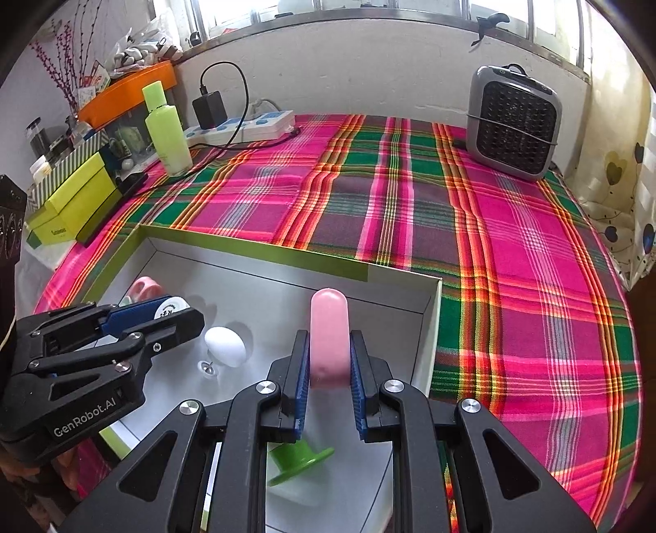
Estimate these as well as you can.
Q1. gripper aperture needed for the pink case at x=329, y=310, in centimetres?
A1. ~1.8 cm.

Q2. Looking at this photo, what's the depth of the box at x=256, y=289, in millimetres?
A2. ~164 mm.

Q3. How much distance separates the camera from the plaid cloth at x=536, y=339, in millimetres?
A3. ~119 mm.

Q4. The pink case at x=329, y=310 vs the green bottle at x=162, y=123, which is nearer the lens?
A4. The pink case.

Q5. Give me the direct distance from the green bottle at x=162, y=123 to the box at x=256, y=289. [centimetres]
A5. ~29.4 cm.

